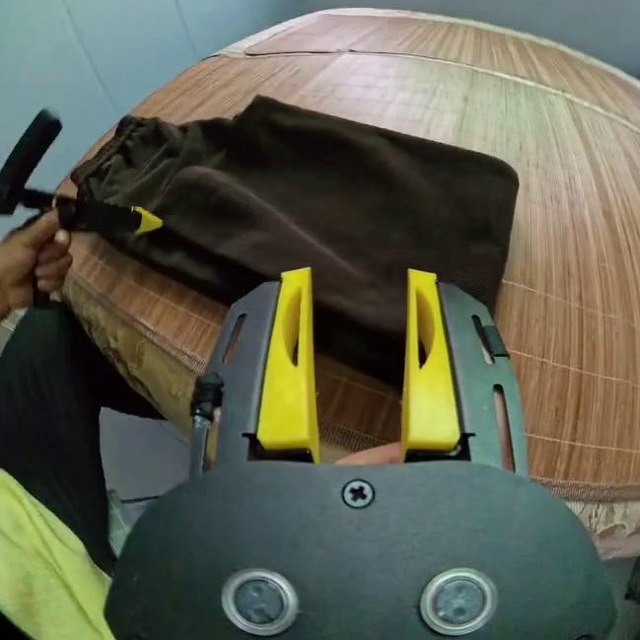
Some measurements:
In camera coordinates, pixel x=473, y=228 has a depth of 10.1 inches.
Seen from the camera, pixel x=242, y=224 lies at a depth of 12.1 inches.
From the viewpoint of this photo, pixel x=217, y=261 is 12.2 inches away.
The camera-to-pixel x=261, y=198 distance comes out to 13.4 inches.
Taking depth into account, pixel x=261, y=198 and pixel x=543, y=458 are 17.5 inches apart.
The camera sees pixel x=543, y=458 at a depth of 7.6 inches.
